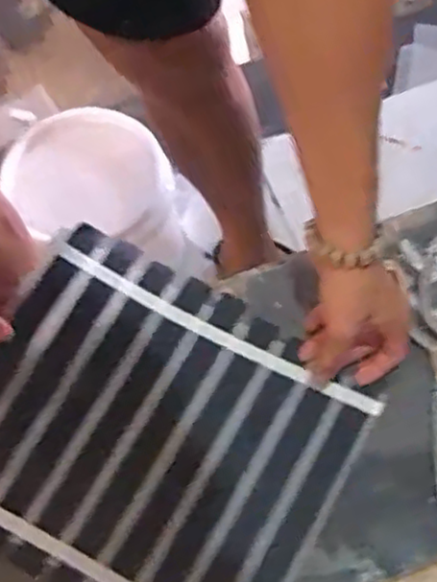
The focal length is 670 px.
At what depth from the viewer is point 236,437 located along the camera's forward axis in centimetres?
58.3

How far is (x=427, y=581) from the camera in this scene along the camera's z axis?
49.8 centimetres

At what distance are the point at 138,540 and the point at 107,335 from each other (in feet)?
0.59

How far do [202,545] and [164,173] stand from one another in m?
0.53

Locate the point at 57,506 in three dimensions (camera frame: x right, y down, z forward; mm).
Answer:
(-132, 183, 574)

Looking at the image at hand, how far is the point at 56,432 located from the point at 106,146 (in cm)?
46.7

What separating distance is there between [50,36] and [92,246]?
38.04 inches

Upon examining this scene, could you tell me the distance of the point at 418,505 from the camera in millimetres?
523

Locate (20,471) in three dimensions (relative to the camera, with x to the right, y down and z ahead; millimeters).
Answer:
(-164, 155, 589)

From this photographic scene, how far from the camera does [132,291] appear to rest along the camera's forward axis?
24.57 inches

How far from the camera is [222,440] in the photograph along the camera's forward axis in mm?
584

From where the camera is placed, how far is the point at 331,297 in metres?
0.50

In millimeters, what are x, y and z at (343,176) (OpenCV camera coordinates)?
(82, -72, 437)

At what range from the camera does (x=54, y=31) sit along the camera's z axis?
1.48m

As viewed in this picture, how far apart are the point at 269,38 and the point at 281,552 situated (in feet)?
1.26

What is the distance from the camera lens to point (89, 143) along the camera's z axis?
0.96 m

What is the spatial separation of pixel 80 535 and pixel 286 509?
6.73 inches

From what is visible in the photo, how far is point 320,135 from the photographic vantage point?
0.43 meters
